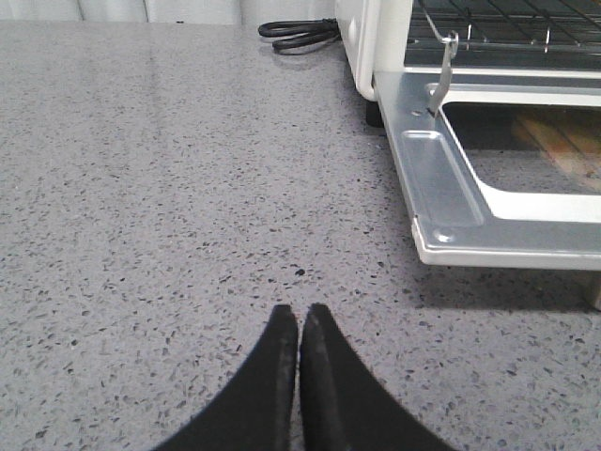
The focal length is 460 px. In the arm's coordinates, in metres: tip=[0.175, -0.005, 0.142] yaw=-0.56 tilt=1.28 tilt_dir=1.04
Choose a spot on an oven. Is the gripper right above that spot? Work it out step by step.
Oven: at (485, 86)
Where the gripper would land: (308, 425)
Gap right in the image ~ 0.106 m
Gap up in the image ~ 0.182 m
Image right, in the arm's axes = (cos(yaw), sin(yaw)) = (cos(-0.56), sin(-0.56)) = (0.847, -0.531)
Image up, in the arm's axes = (-sin(yaw), cos(yaw)) = (0.531, 0.847)
Move = gap right * image right + gap up * image up = 0.106 * (0.847, -0.531) + 0.182 * (0.531, 0.847) = (0.186, 0.098) m
New position = tip + move = (0.175, -0.005) + (0.186, 0.098) = (0.361, 0.093) m
Length of the move = sqrt(0.186**2 + 0.098**2) = 0.210 m
Lined up (within 0.02 m)? 0.210 >= 0.02, so no
